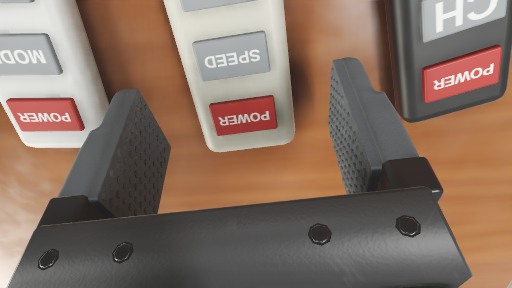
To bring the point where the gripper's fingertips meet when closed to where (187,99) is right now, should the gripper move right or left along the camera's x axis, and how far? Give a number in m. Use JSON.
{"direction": "left", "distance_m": 0.031}

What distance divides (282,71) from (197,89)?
4.1 cm

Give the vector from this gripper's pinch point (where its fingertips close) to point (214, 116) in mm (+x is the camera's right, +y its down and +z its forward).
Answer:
(-14, 2, 15)

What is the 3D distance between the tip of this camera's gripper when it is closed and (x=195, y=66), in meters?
0.029

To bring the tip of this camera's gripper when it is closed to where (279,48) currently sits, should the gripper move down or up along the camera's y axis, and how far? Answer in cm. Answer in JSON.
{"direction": "up", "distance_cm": 2.7}

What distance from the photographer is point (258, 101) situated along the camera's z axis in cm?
14.1

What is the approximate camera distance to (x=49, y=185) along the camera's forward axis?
200 millimetres

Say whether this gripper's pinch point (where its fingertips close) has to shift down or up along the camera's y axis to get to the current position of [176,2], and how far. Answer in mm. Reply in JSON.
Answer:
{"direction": "up", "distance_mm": 42}

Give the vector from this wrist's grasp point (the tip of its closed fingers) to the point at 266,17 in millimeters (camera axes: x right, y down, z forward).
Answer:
(11, -37, -8)

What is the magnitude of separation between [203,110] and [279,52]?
0.153ft

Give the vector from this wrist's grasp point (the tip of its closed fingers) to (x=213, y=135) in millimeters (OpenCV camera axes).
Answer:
(-16, 11, 25)

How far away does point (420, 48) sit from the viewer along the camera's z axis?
129mm

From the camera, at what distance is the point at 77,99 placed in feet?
0.473

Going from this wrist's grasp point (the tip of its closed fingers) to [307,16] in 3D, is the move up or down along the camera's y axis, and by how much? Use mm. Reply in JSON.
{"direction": "up", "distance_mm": 44}

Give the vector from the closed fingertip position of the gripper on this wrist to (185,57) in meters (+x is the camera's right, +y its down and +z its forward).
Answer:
(-0.025, -0.023, 0.003)

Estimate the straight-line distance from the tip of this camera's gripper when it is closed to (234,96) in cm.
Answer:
1.5

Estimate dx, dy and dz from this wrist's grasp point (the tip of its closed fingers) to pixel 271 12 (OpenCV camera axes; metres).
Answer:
(0.013, -0.039, -0.008)

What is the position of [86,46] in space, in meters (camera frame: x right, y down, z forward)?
(-0.080, -0.046, 0.139)

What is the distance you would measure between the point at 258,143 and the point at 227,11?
0.219 feet

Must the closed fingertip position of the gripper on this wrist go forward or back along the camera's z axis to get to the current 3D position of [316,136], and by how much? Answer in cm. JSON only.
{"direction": "forward", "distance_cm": 4.7}
